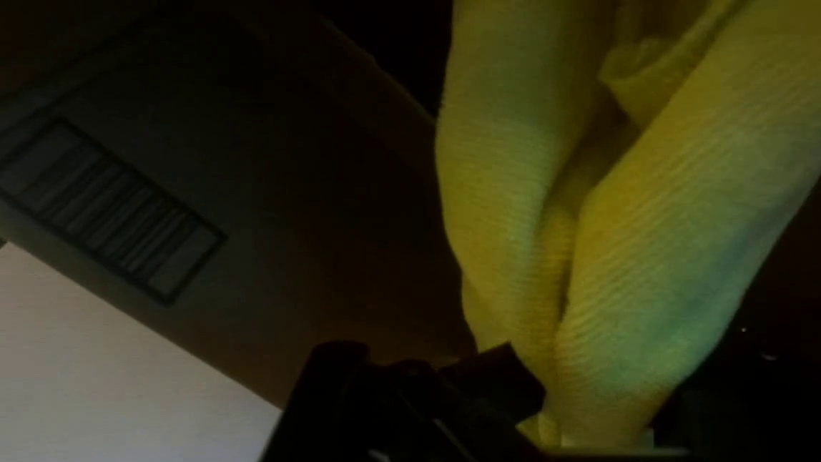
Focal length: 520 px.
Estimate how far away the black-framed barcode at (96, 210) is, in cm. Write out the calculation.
Actual size ≈ 4.0 cm
Endpoints: (73, 246), (127, 163)
Size in pixels = sqrt((127 - 73)^2 + (246 - 163)^2) = 99 px
Distance from the camera = focal length * actual size / size in pixels = 520 * 4.0 / 99 = 21.0 cm
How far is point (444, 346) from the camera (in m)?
0.30
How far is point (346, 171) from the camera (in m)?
0.29
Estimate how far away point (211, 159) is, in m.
0.24
